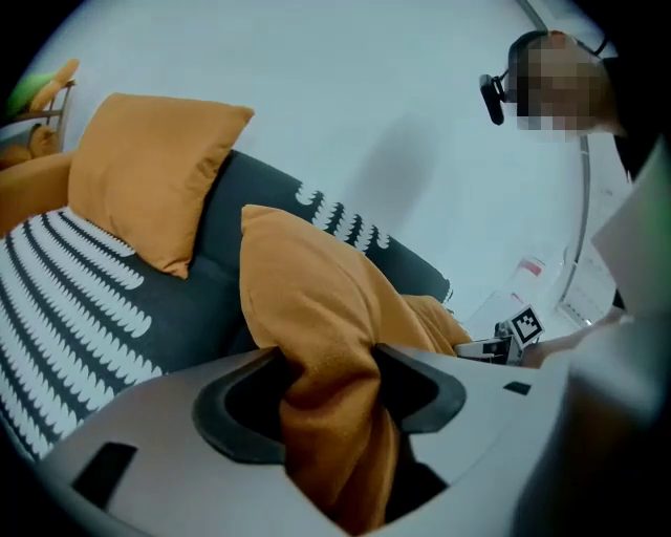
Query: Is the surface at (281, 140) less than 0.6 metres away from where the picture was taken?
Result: yep
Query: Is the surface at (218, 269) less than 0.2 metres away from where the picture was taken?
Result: nope
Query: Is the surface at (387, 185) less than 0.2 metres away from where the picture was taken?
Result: nope
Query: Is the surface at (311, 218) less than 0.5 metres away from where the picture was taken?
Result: yep
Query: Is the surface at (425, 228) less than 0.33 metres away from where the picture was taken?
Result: nope
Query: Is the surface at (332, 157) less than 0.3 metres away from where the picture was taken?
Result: nope
